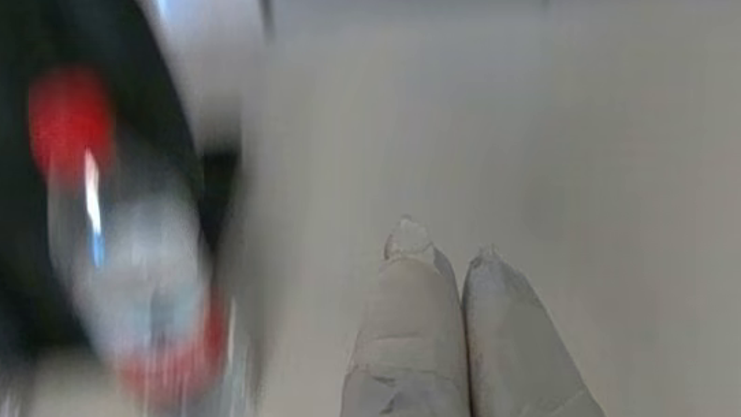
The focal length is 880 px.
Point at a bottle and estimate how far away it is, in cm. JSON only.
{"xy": [156, 312], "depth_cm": 40.3}
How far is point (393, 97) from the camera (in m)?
0.721
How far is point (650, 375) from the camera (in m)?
0.487
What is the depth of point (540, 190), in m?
0.611
